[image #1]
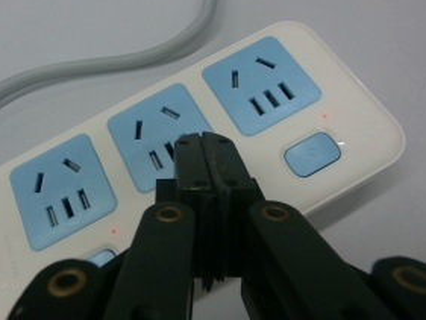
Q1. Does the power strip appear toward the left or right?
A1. left

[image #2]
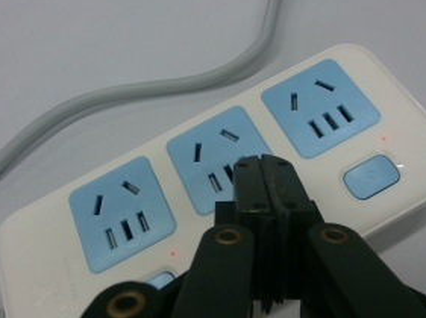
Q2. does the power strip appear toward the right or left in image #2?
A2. left

